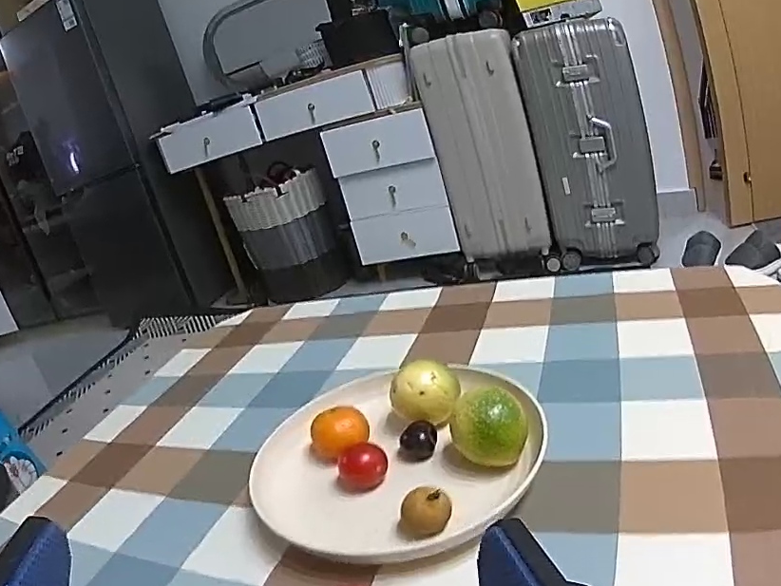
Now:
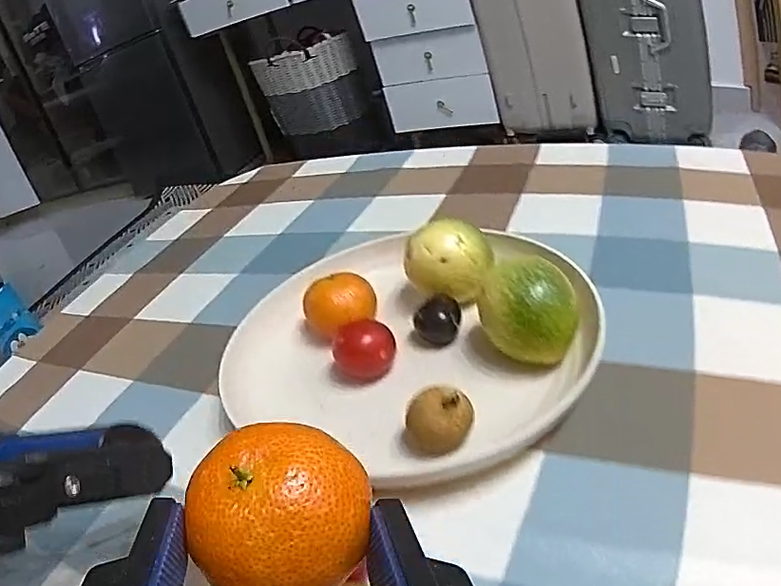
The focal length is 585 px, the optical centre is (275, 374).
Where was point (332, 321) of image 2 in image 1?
[336, 445]
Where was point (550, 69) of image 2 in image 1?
[506, 196]
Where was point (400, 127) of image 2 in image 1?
[366, 260]
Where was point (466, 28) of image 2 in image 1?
[426, 162]
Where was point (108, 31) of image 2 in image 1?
[88, 161]
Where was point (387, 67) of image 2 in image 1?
[353, 202]
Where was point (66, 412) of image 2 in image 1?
[105, 524]
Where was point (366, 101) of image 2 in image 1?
[334, 235]
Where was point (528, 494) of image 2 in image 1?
hidden
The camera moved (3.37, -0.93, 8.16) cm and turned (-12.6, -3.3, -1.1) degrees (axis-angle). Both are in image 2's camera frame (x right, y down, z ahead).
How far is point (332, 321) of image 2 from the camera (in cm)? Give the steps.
Match in image 1: (336, 445)
Lens distortion: small
Without the rotation = (336, 445) rotated by (12.6, 3.3, 1.1) degrees = (370, 317)
Disparity in x = 370 - 332 = 38 px
Pixels from centre = 370 - 275 = 95 px
Depth = (focal length * move right - pixels from centre * move ahead) / disparity = (585 * 3.37 - 95 * 8.16) / 38 = (1971.45 - 775.2) / 38 = 1196.25 / 38 = 31.5 cm
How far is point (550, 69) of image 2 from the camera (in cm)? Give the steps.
Match in image 1: (506, 196)
Lens distortion: too large to triangulate
Depth: about 134.7 cm
